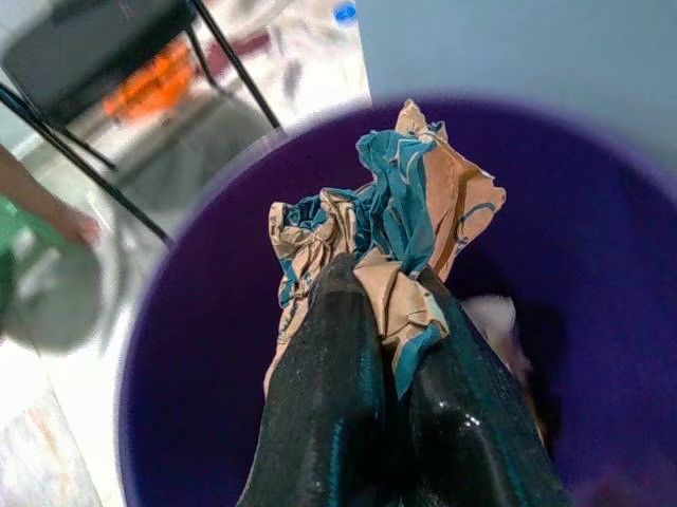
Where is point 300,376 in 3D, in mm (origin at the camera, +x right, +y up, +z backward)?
(-5, -18, -60)

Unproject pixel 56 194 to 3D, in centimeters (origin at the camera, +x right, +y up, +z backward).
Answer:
(-85.4, 16.8, -133.6)

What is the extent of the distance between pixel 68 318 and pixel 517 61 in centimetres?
113.7

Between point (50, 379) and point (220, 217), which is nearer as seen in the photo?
point (220, 217)

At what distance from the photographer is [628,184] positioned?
17.8 cm

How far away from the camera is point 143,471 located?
20.5 cm

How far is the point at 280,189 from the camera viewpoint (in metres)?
0.26

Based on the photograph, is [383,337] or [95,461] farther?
[95,461]

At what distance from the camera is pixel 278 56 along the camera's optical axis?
4.224 ft

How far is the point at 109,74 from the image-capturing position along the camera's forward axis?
0.84m

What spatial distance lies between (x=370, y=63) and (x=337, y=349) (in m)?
0.30

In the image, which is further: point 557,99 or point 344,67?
point 344,67

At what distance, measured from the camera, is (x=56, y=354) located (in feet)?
3.30

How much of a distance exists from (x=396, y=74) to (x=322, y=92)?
35.38 inches

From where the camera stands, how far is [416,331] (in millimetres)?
66

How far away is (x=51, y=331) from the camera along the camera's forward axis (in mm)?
1047

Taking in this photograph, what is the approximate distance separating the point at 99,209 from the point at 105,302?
316 mm

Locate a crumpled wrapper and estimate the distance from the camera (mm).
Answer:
[396,226], 82 mm
